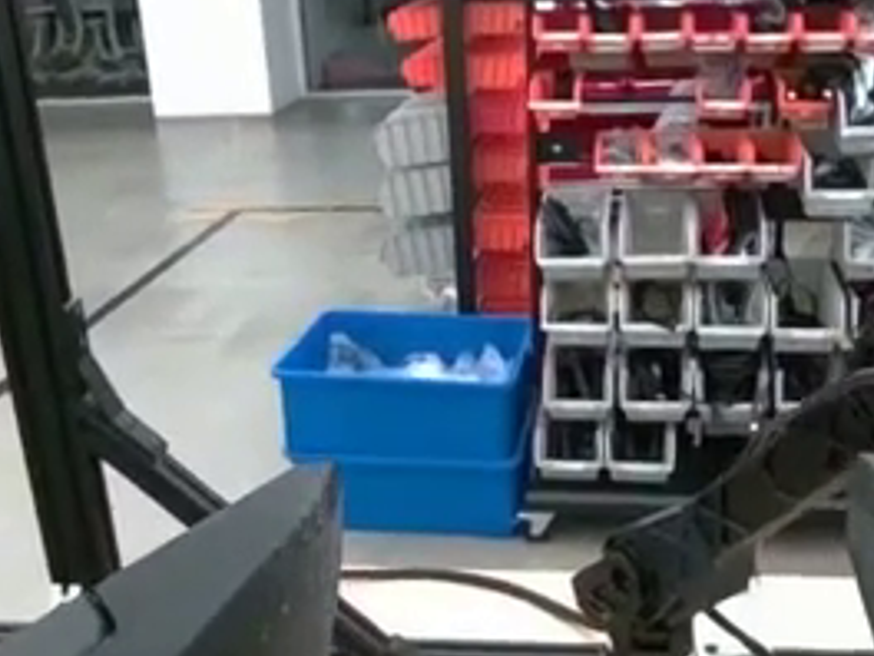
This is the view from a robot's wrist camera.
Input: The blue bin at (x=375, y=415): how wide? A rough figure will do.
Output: 54 centimeters
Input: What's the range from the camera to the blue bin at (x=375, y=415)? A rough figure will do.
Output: 235 centimeters
